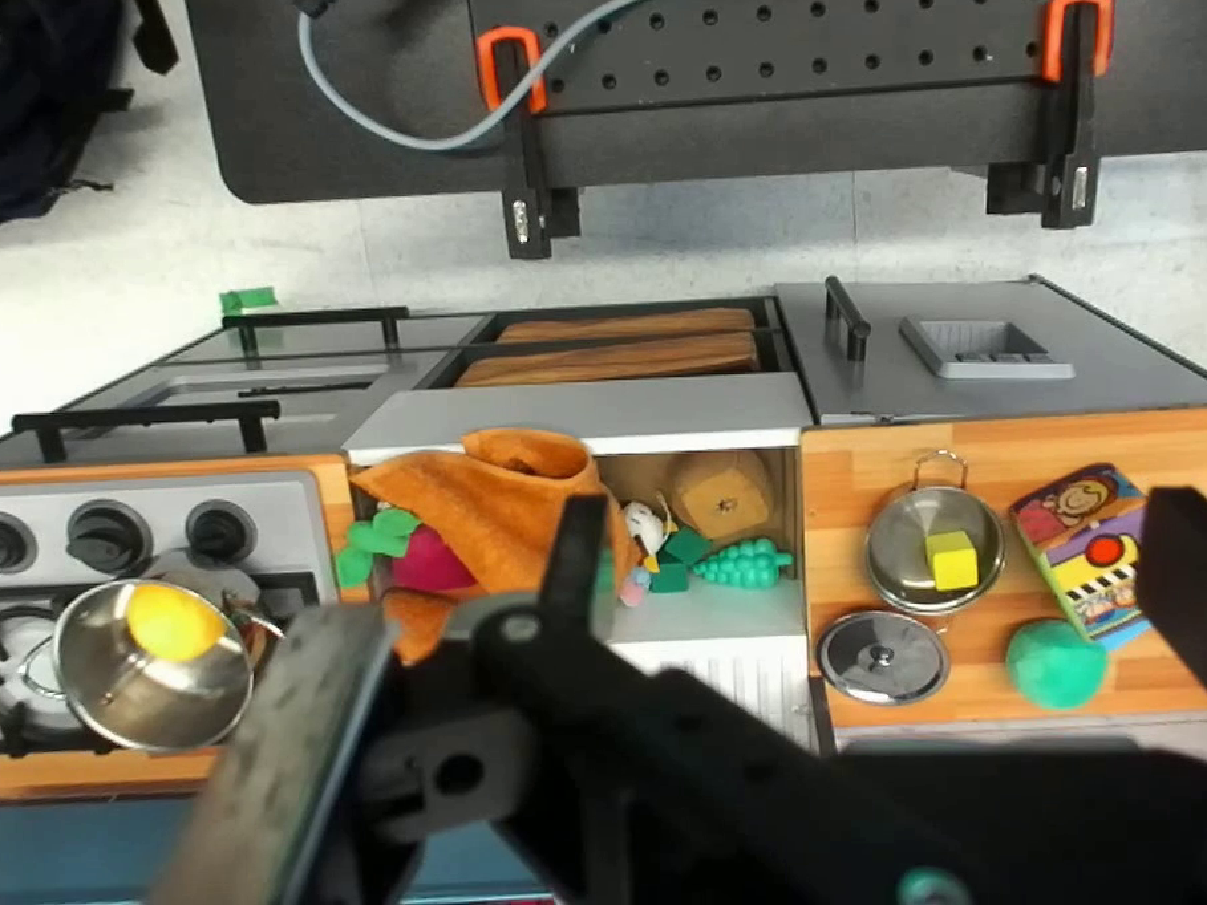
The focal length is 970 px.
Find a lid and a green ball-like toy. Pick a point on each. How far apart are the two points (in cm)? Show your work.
Lid: at (879, 648), depth ~ 74.0 cm
Green ball-like toy: at (1057, 664), depth ~ 68.7 cm
Gap across the image ~ 11.7 cm
Depth gap = 74.0 - 68.7 = 5.3 cm
Straight-line distance = sqrt(gap across the image**2 + depth gap**2) = sqrt(11.7**2 + 5.3**2) = 12.8 cm
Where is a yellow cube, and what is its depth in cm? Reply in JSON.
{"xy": [951, 551], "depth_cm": 69.7}
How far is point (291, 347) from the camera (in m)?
1.095
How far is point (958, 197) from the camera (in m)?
1.244
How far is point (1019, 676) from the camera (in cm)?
71.2
